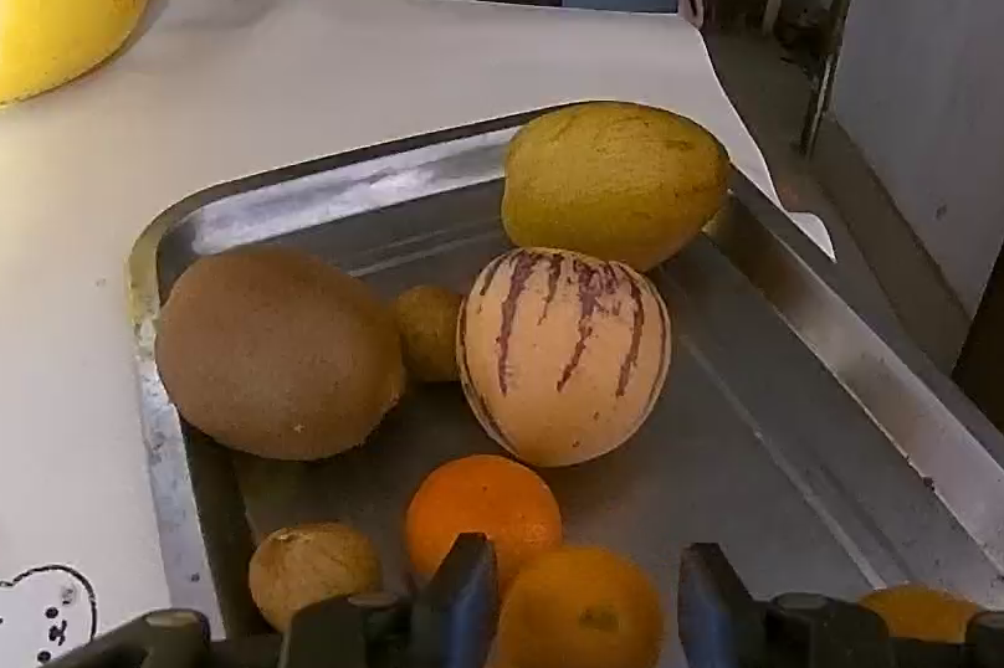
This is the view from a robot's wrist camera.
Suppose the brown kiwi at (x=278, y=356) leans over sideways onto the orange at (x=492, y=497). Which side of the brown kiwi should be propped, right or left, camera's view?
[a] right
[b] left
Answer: [a]
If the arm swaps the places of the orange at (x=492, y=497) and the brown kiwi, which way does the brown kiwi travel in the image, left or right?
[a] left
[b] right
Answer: [b]
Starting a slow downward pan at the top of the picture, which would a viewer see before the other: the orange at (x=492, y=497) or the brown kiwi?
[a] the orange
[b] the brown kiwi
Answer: [b]
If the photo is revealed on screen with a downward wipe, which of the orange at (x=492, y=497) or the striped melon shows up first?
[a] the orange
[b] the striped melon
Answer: [b]
